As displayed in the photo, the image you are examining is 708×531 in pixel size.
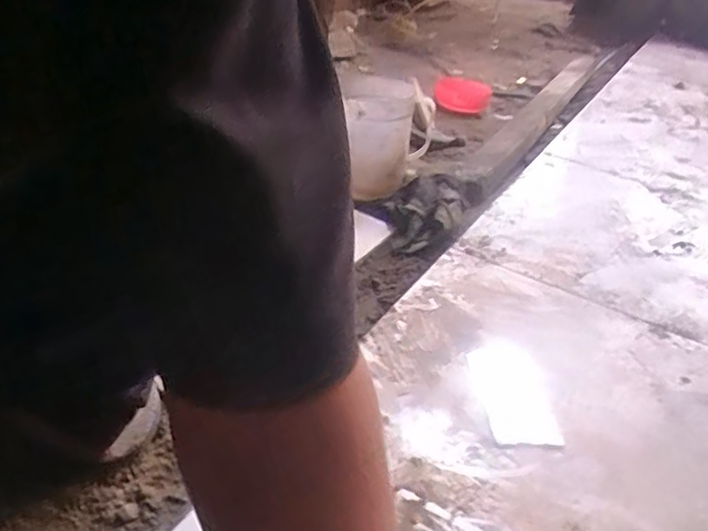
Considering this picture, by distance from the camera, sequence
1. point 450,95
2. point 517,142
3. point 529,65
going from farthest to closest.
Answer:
point 529,65 → point 450,95 → point 517,142

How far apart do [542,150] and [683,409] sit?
2.119 ft

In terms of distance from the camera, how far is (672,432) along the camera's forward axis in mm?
556

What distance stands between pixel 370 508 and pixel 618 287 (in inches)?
24.40

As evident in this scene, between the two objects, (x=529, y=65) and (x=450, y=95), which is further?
(x=529, y=65)

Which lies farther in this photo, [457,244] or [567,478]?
[457,244]

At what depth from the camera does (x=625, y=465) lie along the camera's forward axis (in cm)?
52.2

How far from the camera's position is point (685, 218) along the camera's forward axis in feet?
2.969

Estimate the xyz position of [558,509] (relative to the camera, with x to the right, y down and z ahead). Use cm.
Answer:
(15.9, 18.9, 47.3)

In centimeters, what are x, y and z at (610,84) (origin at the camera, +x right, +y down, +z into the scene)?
(64.3, -45.5, 153.3)

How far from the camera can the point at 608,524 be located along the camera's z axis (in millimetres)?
465

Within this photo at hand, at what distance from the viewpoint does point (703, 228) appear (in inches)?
34.37

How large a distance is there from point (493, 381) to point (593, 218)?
0.417m

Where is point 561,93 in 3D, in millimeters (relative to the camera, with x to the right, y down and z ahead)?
(456, -377, 1342)

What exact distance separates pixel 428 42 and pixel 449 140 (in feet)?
2.380

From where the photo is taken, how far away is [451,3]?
2.023 meters

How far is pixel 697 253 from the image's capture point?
84.2 cm

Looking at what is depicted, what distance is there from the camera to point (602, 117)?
128.7 centimetres

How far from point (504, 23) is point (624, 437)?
178.0cm

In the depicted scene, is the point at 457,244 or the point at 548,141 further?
the point at 548,141

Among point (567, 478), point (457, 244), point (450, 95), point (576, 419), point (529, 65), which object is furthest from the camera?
point (529, 65)

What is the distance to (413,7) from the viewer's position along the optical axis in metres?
1.829

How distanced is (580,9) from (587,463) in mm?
1891
